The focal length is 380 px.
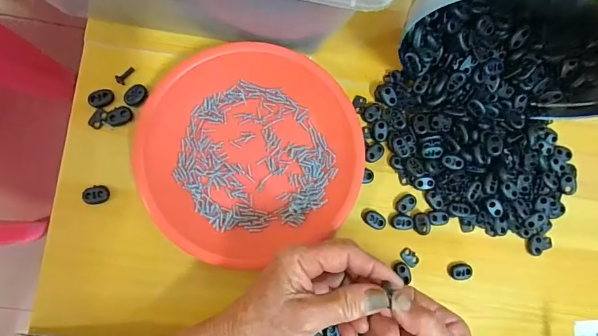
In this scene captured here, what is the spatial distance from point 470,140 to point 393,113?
77mm

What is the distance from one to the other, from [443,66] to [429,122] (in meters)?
0.054

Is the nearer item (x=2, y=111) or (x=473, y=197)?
(x=473, y=197)

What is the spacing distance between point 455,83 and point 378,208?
139mm

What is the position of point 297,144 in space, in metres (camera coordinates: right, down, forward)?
(-0.002, -0.022, 0.363)

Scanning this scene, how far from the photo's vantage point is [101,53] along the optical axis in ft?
1.132

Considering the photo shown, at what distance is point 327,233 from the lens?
34.1 cm

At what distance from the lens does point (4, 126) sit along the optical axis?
0.842 metres

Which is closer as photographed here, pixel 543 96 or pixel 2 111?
pixel 543 96

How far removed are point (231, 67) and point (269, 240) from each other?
0.162 m

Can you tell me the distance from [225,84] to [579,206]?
0.459 metres

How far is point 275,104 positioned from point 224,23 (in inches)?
3.33

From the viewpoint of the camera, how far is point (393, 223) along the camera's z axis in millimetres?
369

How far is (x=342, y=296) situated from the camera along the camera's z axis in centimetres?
27.0

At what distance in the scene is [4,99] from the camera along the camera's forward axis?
0.843 metres

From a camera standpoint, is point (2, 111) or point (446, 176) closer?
point (446, 176)

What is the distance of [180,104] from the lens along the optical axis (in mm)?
343

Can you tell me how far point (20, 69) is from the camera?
0.697 m

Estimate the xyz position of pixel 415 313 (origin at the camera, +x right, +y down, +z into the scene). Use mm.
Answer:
(82, 103, 271)

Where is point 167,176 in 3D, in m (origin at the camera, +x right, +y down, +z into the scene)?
(-0.116, 0.007, 0.336)

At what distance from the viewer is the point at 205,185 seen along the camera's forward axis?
350 millimetres
